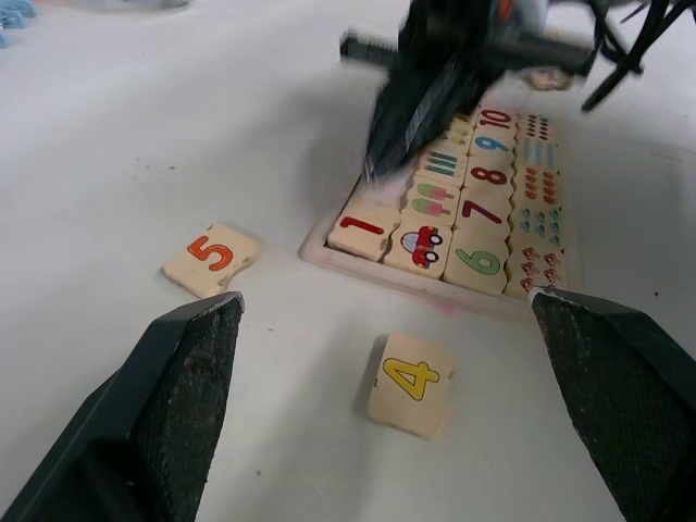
### What depth does the camera see the surface at (227,358) at? Round it.
About 9 cm.

### How much distance lies between the surface at (162,248) and the surface at (584,233), point to point? Round it.
About 22 cm.

### Let me know the depth of the surface at (679,178). Round it.
About 28 cm.

### Please tell me the depth of the surface at (367,323) as seen from the camera. Round it.
About 18 cm.

### Find the distance between the surface at (409,350) and the camera. Round it.
About 17 cm.

### How far would I have to move to get from the surface at (367,323) to the surface at (679,178) in a straight line? Round it.
About 25 cm.

